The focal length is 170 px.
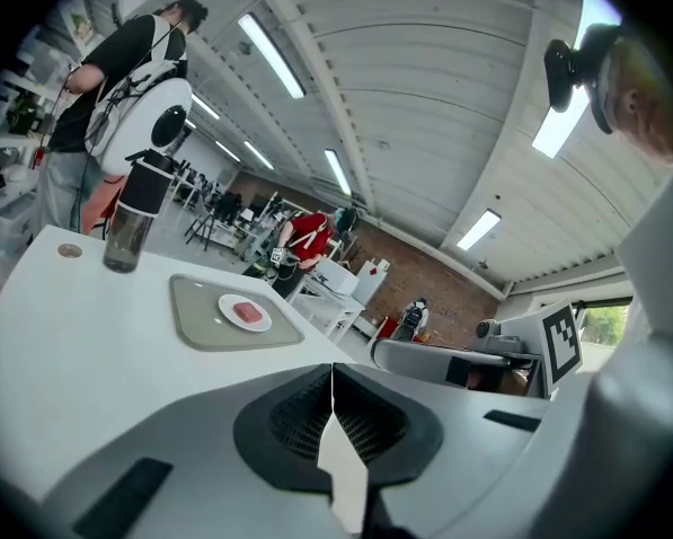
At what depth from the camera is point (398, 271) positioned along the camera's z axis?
3985 millimetres

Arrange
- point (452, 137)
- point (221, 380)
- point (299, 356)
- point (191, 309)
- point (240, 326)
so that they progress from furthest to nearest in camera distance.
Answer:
point (452, 137) → point (299, 356) → point (240, 326) → point (191, 309) → point (221, 380)

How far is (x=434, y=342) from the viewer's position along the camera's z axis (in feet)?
10.975

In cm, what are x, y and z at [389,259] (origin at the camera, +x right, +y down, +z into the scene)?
(130.0, -24.1, 410.7)

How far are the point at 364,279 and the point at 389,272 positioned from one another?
77.3cm

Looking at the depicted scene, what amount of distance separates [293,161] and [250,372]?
5.455m

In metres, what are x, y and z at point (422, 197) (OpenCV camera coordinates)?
(1.559, -1.315, 2.833)

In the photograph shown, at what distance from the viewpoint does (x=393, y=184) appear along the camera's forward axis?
299.9cm

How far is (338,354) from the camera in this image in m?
0.570

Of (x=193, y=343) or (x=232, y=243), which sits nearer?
(x=193, y=343)

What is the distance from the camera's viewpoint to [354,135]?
7.665 feet

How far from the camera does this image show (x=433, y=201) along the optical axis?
2.704 m

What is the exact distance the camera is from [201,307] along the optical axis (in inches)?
13.03

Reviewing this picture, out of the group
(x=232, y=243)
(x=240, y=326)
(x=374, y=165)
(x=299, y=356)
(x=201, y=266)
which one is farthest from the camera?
(x=232, y=243)

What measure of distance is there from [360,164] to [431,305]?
331.0 cm

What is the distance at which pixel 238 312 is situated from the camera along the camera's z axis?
0.395 metres

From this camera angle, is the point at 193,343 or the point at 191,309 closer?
the point at 193,343

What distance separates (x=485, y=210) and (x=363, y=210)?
2826 mm

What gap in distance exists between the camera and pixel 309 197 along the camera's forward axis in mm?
4902

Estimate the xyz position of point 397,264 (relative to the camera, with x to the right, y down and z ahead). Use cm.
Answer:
(147.4, -12.9, 402.5)

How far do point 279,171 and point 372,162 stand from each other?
11.086 ft

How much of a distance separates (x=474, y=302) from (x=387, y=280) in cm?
213.5
